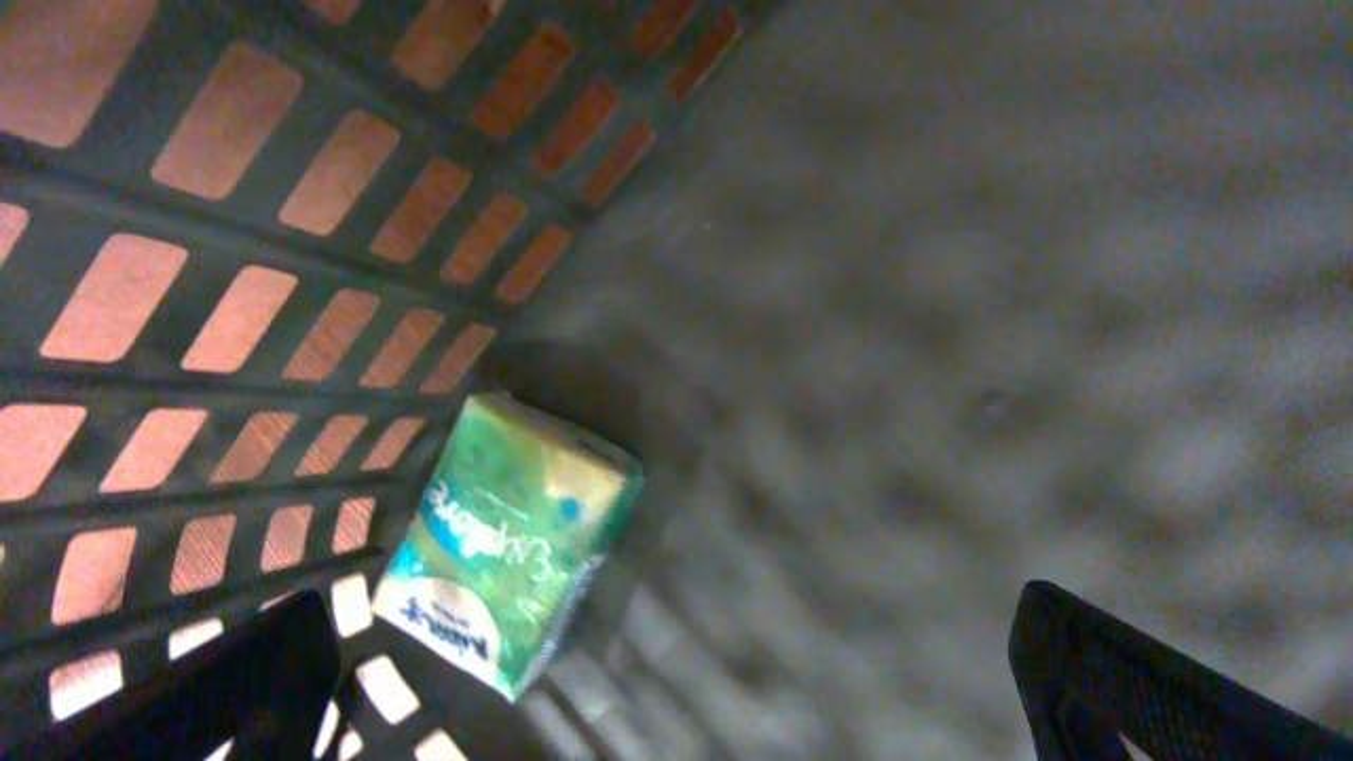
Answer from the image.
What is the maximum extent of the packet seen at [533, 487]? (Unit: cm) Return JSON.
=> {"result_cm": 7.4}
Does the packet seen at [533, 487] measure less than 3 cm from side to side? Return JSON.
=> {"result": false}
Range to the packet seen at [533, 487]? (Unit: cm) Return JSON.
=> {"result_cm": 18.8}
